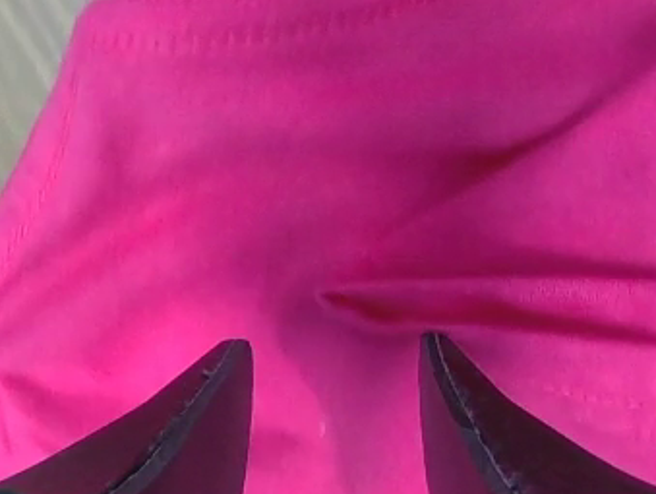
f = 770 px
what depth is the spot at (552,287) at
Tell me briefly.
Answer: About 14.9 centimetres.
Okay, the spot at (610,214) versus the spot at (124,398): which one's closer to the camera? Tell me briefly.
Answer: I'd say the spot at (610,214).
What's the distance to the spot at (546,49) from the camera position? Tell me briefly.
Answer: 13.3 centimetres from the camera.
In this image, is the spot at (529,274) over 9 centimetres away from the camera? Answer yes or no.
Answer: yes
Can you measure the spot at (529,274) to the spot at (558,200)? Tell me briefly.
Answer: Looks like 1.6 centimetres.
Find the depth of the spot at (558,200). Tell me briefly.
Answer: It's roughly 14.2 centimetres from the lens.
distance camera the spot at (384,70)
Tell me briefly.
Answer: That's 13.8 centimetres.
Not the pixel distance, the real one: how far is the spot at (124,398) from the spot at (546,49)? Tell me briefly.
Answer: The distance is about 12.0 centimetres.
